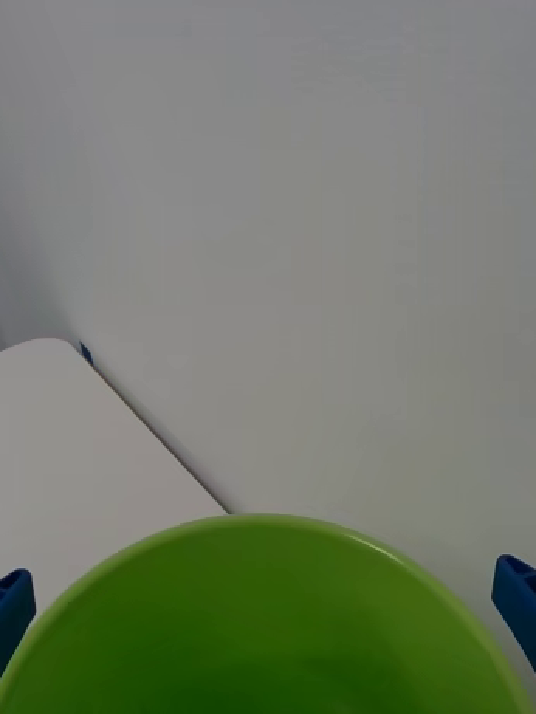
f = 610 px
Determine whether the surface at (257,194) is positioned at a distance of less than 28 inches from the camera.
Yep
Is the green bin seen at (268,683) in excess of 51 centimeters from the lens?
Nope
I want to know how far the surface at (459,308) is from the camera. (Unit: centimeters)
24.4 centimeters
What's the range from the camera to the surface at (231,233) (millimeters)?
354 millimeters
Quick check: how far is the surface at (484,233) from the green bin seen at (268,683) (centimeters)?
21.8 centimeters
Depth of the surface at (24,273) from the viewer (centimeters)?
76.0 centimeters
